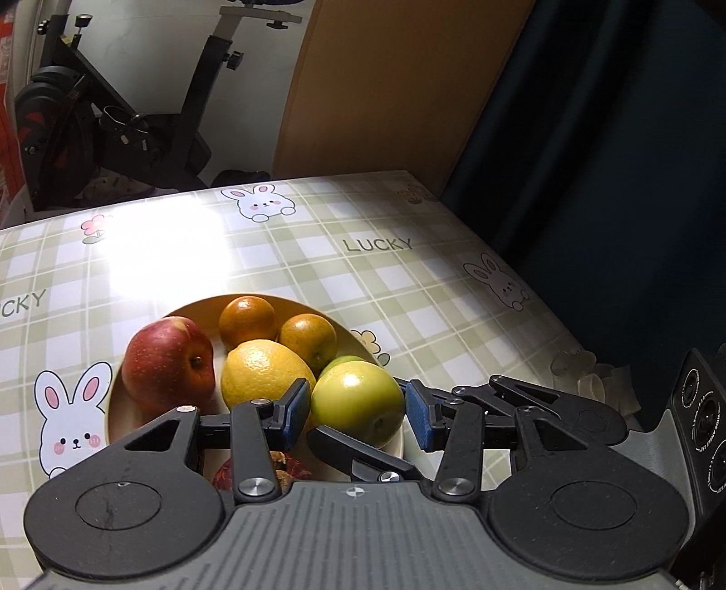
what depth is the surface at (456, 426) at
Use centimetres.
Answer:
9 centimetres
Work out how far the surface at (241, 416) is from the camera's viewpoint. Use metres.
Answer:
0.09 metres
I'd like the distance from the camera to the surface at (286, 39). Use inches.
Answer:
33 inches
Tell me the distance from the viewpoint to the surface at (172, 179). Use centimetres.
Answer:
85 centimetres
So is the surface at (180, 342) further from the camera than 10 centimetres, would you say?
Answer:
yes
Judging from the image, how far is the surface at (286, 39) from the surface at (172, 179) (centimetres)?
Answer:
59 centimetres
